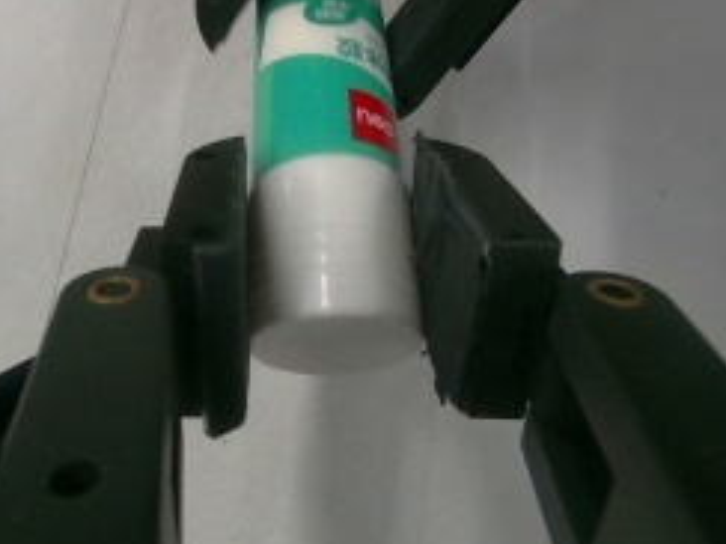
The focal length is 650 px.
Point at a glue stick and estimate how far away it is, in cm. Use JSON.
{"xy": [334, 322], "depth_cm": 8.1}
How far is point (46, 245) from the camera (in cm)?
16.1
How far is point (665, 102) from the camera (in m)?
0.156
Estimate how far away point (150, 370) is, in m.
0.061
